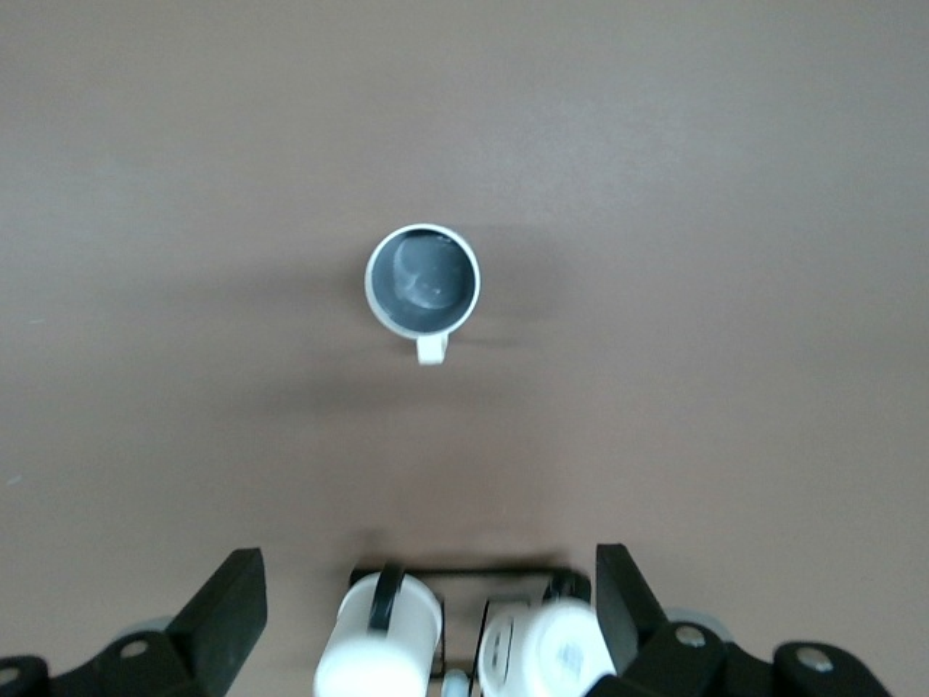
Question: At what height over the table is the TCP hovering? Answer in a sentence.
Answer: The tool tip's height over the table is 35.5 cm.

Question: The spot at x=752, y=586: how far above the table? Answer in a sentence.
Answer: Relative to the table, the height of the spot at x=752, y=586 is 0.0 cm.

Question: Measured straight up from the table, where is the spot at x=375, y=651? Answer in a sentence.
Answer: The spot at x=375, y=651 is 14.6 cm above the table.

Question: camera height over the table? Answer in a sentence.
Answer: The lens's height over the table is 49.8 cm.

